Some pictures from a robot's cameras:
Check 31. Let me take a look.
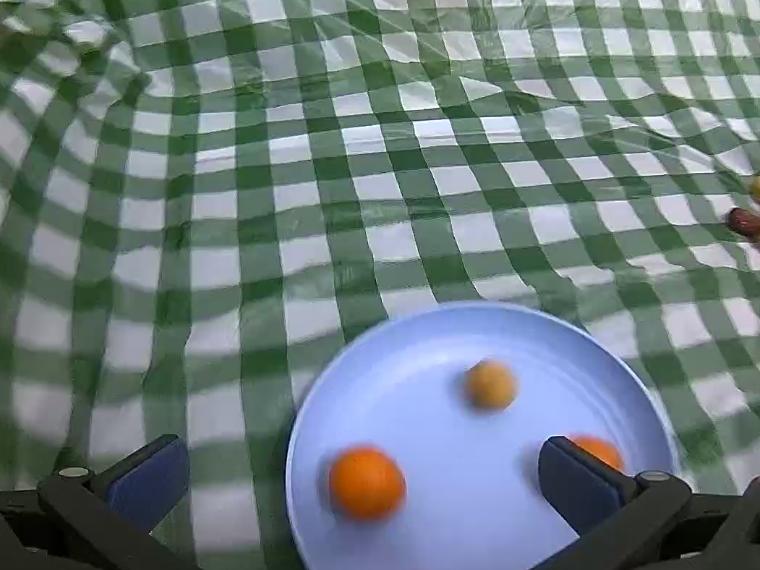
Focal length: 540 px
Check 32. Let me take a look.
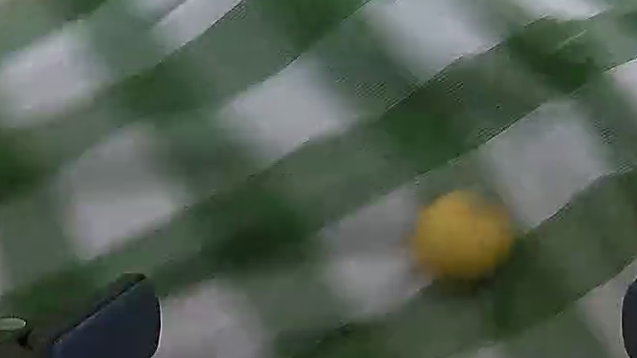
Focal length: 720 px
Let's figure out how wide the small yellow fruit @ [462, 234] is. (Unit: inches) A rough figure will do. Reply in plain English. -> Something like 1 inch.
